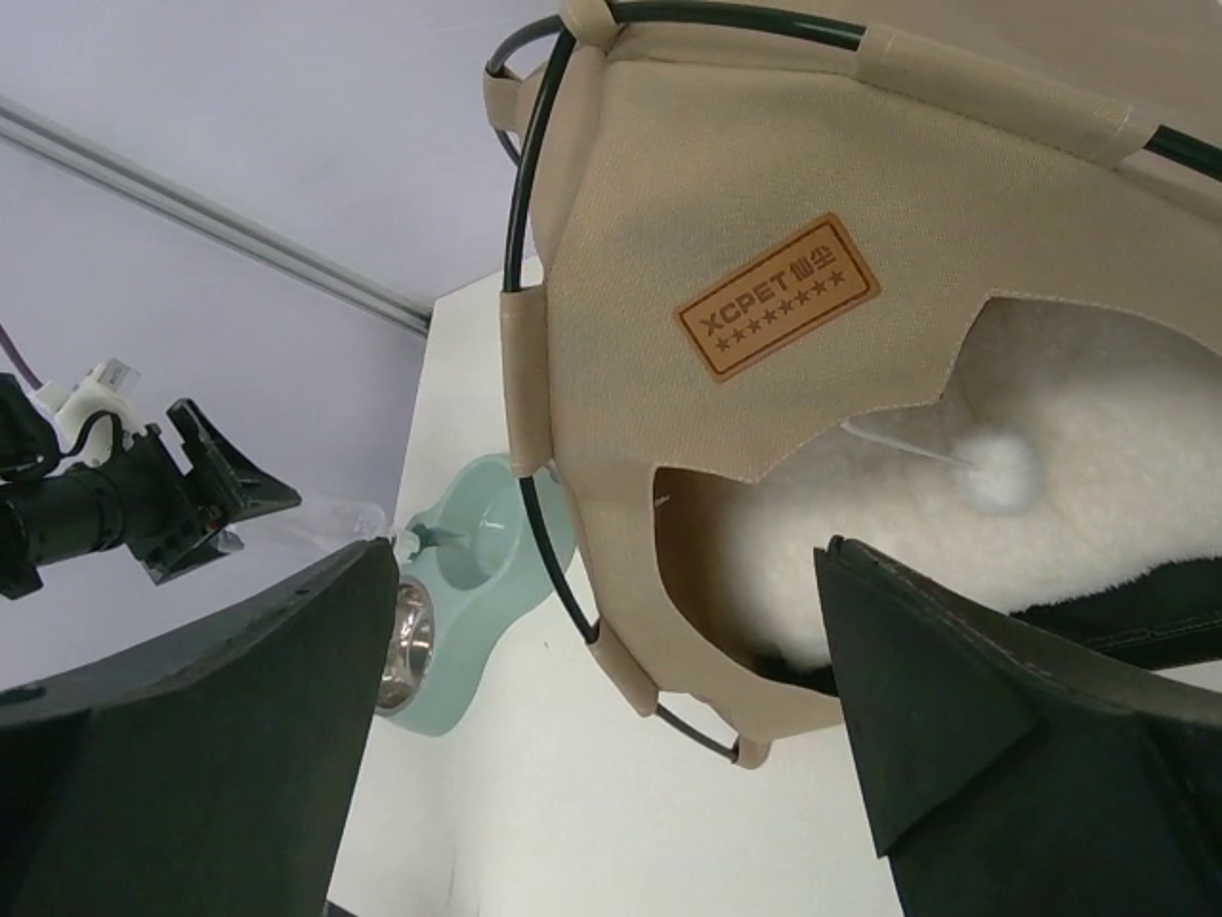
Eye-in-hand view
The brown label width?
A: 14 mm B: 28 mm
B

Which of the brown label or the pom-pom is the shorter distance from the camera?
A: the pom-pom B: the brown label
B

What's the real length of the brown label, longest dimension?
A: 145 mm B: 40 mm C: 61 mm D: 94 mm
C

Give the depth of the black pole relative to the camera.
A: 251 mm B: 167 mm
A

